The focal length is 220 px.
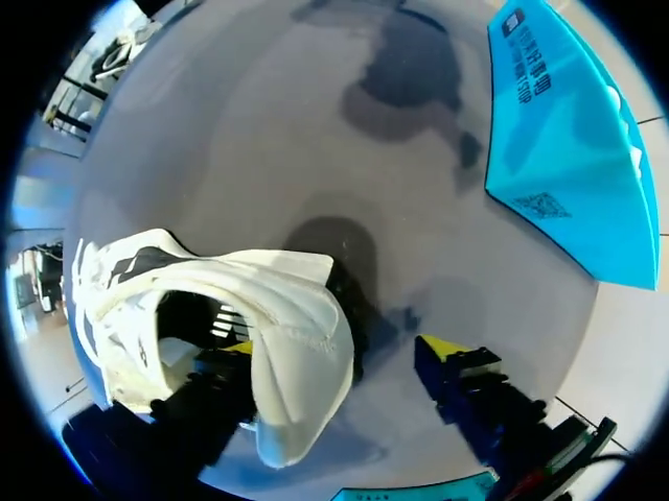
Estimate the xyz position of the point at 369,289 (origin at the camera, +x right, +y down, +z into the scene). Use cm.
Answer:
(1.5, 2.4, 16.2)

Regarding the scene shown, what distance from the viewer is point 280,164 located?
0.152m

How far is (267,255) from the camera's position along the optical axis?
143mm

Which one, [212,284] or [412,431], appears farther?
[412,431]

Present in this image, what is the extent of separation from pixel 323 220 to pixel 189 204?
0.120 metres

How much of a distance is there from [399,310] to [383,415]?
0.113m

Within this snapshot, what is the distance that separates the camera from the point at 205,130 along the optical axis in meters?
0.145

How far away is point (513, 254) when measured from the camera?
0.550 feet

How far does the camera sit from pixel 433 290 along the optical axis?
0.165 meters

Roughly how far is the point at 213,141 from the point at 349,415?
0.279m

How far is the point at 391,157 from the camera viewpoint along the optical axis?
0.156 meters

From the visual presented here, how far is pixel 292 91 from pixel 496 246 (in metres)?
0.227

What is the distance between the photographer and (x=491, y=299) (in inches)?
6.65

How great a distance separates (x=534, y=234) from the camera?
168mm

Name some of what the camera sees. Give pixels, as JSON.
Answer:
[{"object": "white shoe", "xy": [283, 302]}]

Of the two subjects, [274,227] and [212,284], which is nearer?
[212,284]

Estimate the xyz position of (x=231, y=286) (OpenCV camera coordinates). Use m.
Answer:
(-0.049, 0.012, 0.082)

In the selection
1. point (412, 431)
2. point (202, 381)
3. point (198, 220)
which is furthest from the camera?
point (412, 431)
